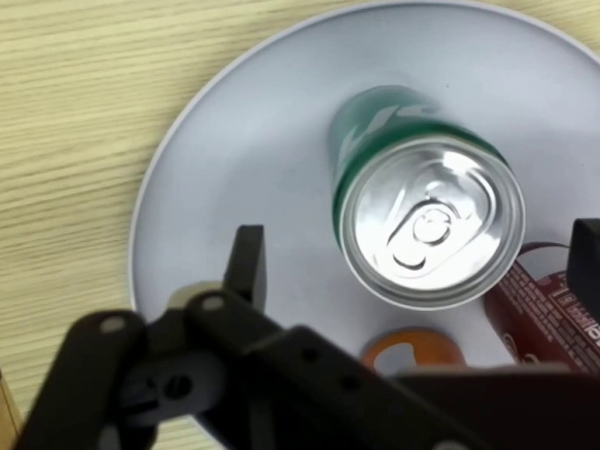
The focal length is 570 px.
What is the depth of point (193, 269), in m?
0.279
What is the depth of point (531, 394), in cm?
8.8
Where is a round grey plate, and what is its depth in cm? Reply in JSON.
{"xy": [528, 88], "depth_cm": 25.6}
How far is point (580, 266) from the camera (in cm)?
15.3
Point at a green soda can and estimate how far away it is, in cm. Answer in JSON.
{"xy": [428, 197], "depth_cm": 16.1}
